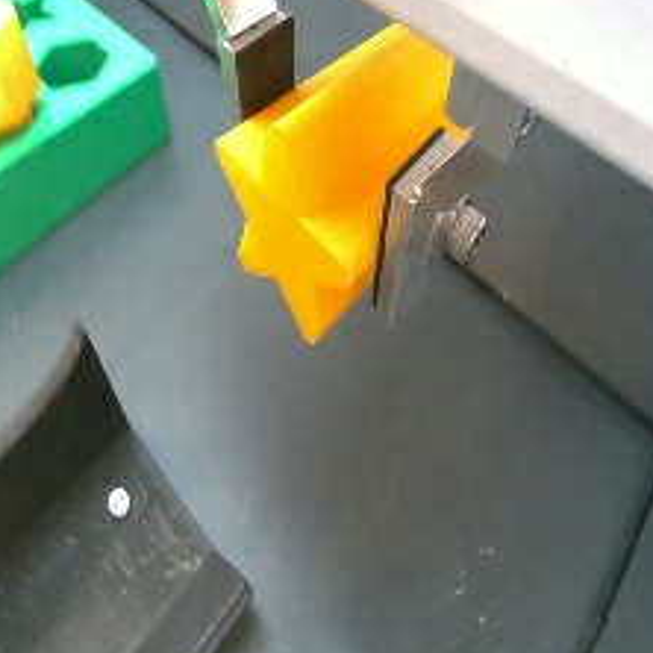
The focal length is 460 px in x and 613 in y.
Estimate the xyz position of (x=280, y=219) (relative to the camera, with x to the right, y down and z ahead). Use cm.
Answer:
(-1.3, -2.3, 13.0)

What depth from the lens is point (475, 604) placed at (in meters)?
0.22

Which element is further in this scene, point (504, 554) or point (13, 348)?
point (13, 348)

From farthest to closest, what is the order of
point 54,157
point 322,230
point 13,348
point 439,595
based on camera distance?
point 54,157
point 13,348
point 439,595
point 322,230

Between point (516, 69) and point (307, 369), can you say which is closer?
point (516, 69)

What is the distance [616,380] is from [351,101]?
226 millimetres

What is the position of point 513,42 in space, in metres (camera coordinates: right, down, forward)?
(0.026, -0.030, 0.065)

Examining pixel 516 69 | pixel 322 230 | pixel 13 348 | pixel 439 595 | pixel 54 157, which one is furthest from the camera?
pixel 54 157

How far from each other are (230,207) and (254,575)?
192 millimetres

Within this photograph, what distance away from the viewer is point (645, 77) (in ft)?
0.18

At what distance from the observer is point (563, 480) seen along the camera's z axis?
0.833ft

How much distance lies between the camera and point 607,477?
10.07 inches

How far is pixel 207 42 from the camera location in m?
0.41

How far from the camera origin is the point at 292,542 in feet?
0.76

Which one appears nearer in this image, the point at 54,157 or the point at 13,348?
the point at 13,348

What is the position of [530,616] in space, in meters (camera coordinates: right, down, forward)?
(0.097, 0.103, 0.223)

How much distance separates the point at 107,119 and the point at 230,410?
0.18 meters

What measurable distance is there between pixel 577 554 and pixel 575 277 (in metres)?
0.12

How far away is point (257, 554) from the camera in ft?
0.74

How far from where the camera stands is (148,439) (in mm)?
249

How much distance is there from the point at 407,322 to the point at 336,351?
49 mm

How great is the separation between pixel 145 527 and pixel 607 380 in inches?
10.31

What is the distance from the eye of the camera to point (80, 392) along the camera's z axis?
20.3 cm
